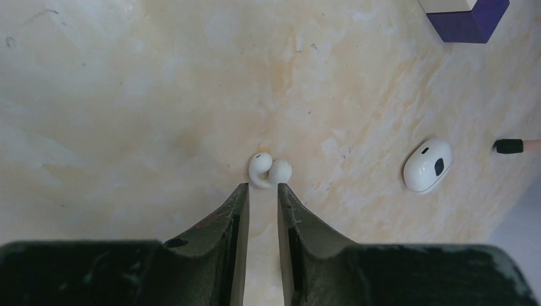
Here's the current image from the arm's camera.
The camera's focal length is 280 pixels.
to reach the white charging case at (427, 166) do the jaws go right?
Yep
how far in front of the tool tip is the white charging case, along the approach
A rough figure will do.
69 millimetres
Can you tell me the distance from the gripper's fingers to the white earbud? A rough figure will do.
22 millimetres
